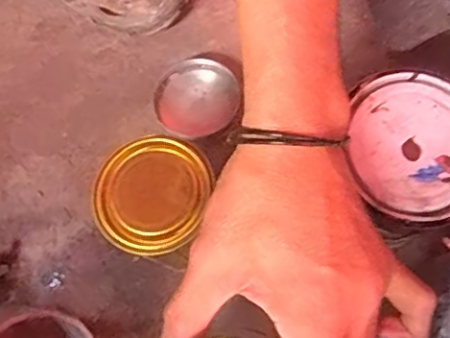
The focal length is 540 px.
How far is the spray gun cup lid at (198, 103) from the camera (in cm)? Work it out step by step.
Edge pixels: (153, 98), (242, 98)
True size ~ 7.8 cm
Apparent size = 242 - 153 = 89 px
Depth = focal length * true size / apparent size = 540 * 7.8 / 89 = 47.3 cm
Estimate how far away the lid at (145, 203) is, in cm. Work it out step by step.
Edge pixels: (92, 190), (212, 190)
True size ~ 7.1 cm
Apparent size = 212 - 92 = 120 px
Depth = focal length * true size / apparent size = 540 * 7.1 / 120 = 31.9 cm
